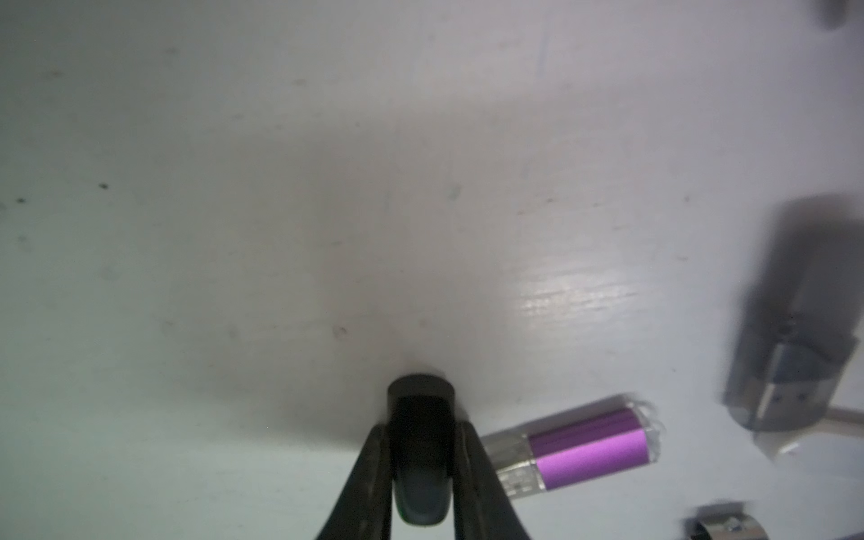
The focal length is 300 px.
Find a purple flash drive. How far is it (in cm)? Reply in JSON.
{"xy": [541, 460], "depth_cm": 8.6}
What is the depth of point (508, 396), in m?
0.083
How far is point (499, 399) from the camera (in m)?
0.084
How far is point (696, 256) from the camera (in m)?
0.066
